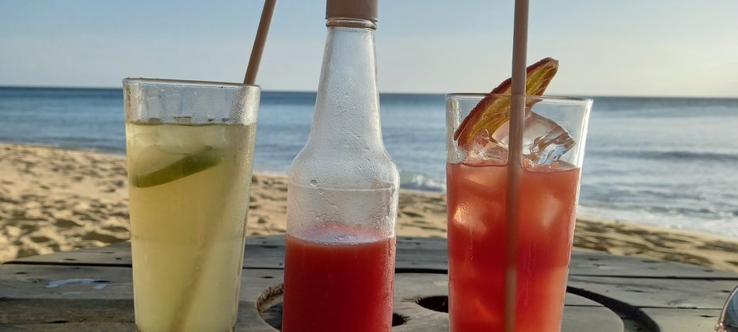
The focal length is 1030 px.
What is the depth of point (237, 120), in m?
0.561
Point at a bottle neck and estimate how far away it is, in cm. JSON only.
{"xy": [348, 89], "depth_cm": 54.0}
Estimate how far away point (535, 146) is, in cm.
56.6
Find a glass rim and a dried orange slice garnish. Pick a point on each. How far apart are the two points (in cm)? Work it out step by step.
Glass rim: at (509, 95), depth ≈ 54.9 cm
Dried orange slice garnish: at (501, 106), depth ≈ 55.6 cm
Gap in the image plane ≈ 0.6 cm
Depth gap = 55.6 − 54.9 = 0.7 cm
Total distance = √(gap in the image plane² + depth gap²) = √(0.6² + 0.7²) = 0.9 cm
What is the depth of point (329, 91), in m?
0.543
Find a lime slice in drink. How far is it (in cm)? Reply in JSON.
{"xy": [181, 167], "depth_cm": 55.4}
